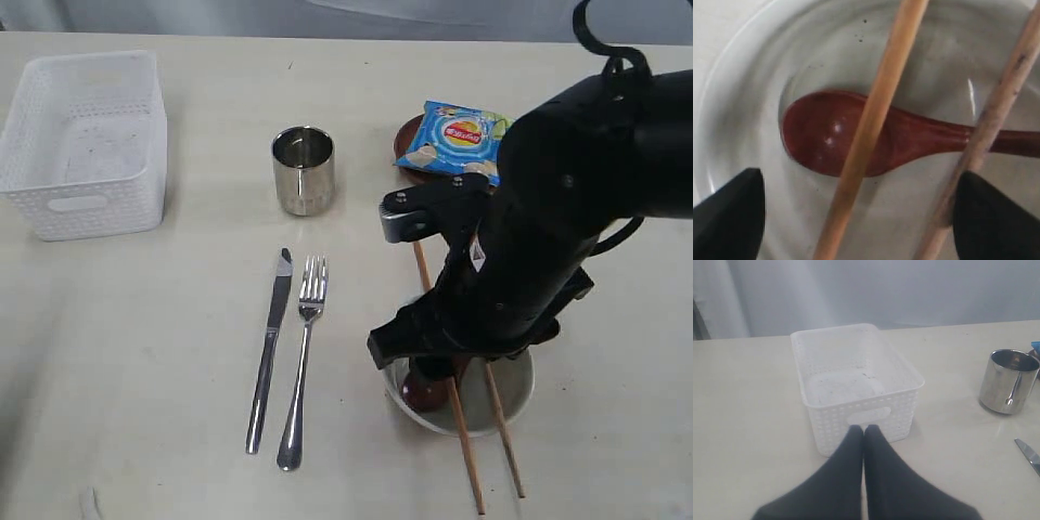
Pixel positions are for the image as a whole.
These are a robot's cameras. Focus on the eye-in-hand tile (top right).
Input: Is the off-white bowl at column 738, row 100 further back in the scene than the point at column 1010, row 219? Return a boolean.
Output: True
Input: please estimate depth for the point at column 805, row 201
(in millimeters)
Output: 181 millimeters.
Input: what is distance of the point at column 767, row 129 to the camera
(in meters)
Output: 0.167 meters.
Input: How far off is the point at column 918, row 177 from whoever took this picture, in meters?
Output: 0.183 meters.
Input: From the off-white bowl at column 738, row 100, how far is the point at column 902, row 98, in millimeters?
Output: 70 millimeters.
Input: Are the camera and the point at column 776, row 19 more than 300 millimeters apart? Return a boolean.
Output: False
